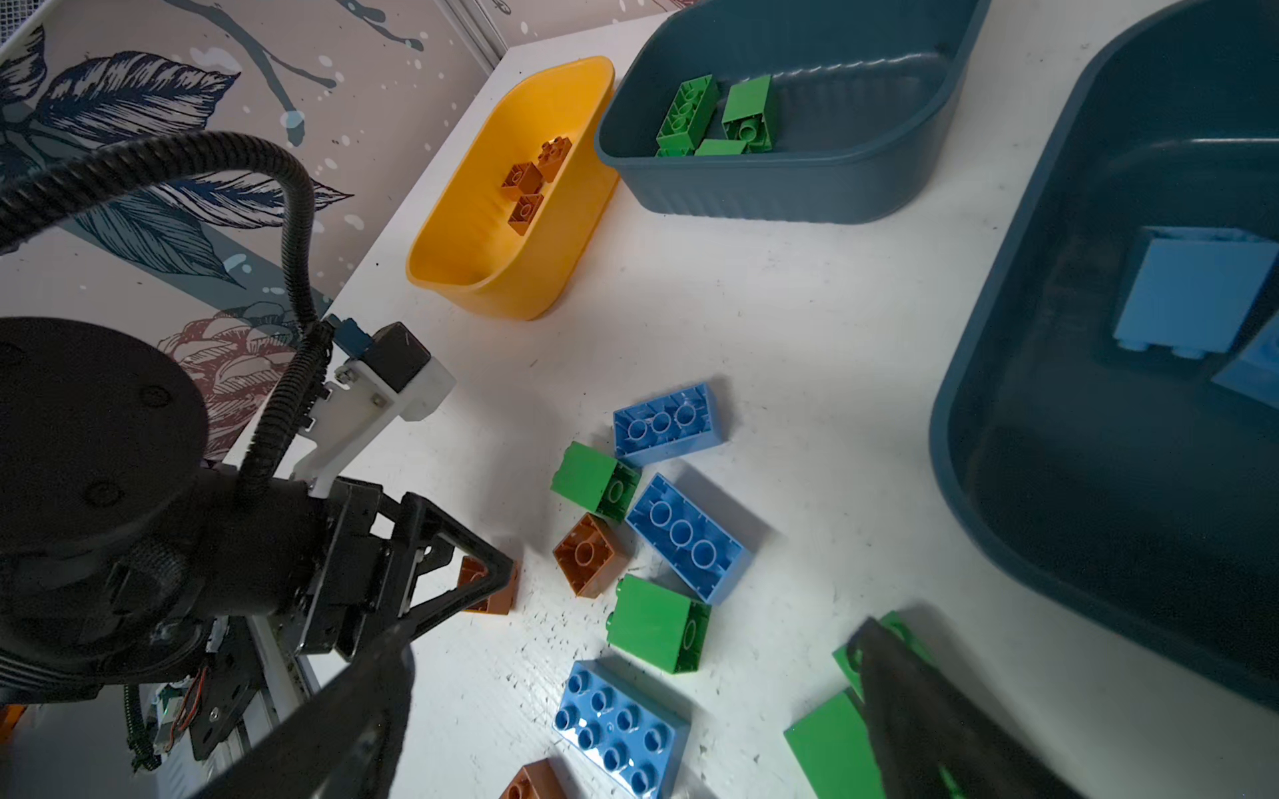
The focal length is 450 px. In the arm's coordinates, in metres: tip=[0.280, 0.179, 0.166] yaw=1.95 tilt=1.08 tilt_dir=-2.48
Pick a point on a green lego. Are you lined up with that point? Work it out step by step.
Green lego: at (659, 622)
Going straight down, the gripper lands at: (784, 664)
Offset right in the image ≈ -0.049 m
Offset up in the image ≈ 0.017 m
Image right, in the arm's axes = (cos(yaw), sin(yaw)) = (cos(1.95), sin(1.95)) = (-0.370, 0.929)
Image up, in the arm's axes = (-sin(yaw), cos(yaw)) = (-0.929, -0.370)
Move = offset right · image right + offset up · image up = -0.049 · (-0.370, 0.929) + 0.017 · (-0.929, -0.370) = (0.002, -0.052) m
New position = tip + move = (0.280, 0.179) + (0.002, -0.052) = (0.282, 0.127) m
Length of the move = √(0.002² + (-0.052)²) = 0.052 m
Lined up (within 0.02 m)? 0.052 ≥ 0.02, so no
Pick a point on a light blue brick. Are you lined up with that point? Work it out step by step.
Light blue brick: at (663, 428)
Going straight down, the gripper lands at: (784, 664)
Offset right in the image ≈ -0.049 m
Offset up in the image ≈ 0.122 m
Image right, in the arm's axes = (cos(yaw), sin(yaw)) = (cos(1.95), sin(1.95)) = (-0.370, 0.929)
Image up, in the arm's axes = (-sin(yaw), cos(yaw)) = (-0.929, -0.370)
Move = offset right · image right + offset up · image up = -0.049 · (-0.370, 0.929) + 0.122 · (-0.929, -0.370) = (-0.095, -0.091) m
New position = tip + move = (0.280, 0.179) + (-0.095, -0.091) = (0.185, 0.088) m
Length of the move = √((-0.095)² + (-0.091)²) = 0.132 m
Lined up (within 0.02 m)? 0.132 ≥ 0.02, so no
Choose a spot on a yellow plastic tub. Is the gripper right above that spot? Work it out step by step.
Yellow plastic tub: at (503, 273)
Going straight down, the gripper lands at: (784, 664)
Offset right in the image ≈ -0.152 m
Offset up in the image ≈ 0.245 m
Image right, in the arm's axes = (cos(yaw), sin(yaw)) = (cos(1.95), sin(1.95)) = (-0.370, 0.929)
Image up, in the arm's axes = (-sin(yaw), cos(yaw)) = (-0.929, -0.370)
Move = offset right · image right + offset up · image up = -0.152 · (-0.370, 0.929) + 0.245 · (-0.929, -0.370) = (-0.171, -0.232) m
New position = tip + move = (0.280, 0.179) + (-0.171, -0.232) = (0.109, -0.053) m
Length of the move = √((-0.171)² + (-0.232)²) = 0.288 m
Lined up (within 0.02 m)? 0.288 ≥ 0.02, so no
